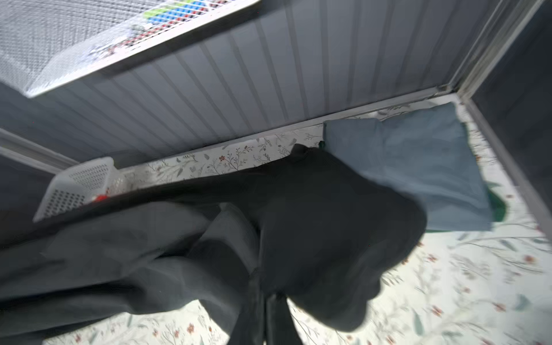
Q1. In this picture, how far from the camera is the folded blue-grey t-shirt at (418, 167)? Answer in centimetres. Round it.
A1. 37 centimetres.

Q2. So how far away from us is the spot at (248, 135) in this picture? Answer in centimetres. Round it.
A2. 62 centimetres.

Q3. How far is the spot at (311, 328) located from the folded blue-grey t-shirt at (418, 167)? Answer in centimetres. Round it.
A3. 35 centimetres.

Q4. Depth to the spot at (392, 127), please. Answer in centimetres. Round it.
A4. 40 centimetres.

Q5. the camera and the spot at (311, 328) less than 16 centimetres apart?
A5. No.

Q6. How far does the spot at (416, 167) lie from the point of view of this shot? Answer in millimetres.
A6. 369 millimetres.

